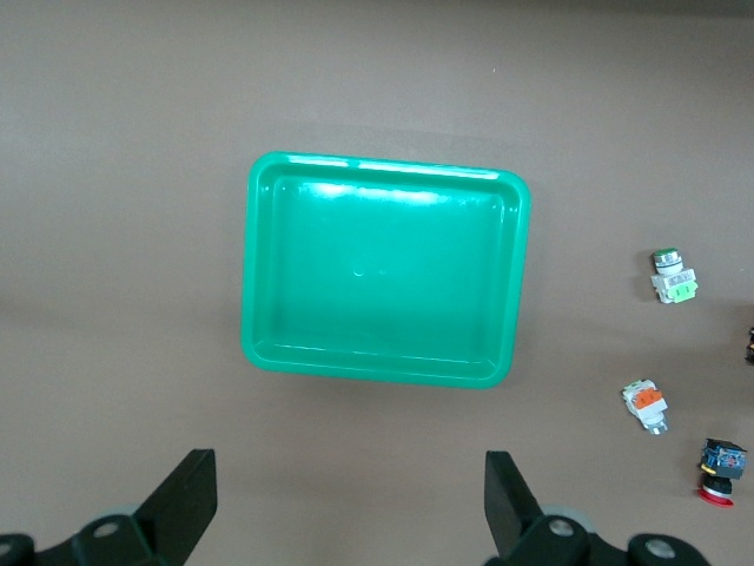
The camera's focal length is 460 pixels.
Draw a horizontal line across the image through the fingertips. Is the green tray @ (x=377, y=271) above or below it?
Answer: Above.
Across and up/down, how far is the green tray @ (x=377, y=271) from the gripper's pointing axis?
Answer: 0.006 m right, 0.047 m up.
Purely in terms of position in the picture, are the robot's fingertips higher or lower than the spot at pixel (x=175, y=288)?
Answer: Lower.
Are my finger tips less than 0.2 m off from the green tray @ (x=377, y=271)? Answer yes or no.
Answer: No.
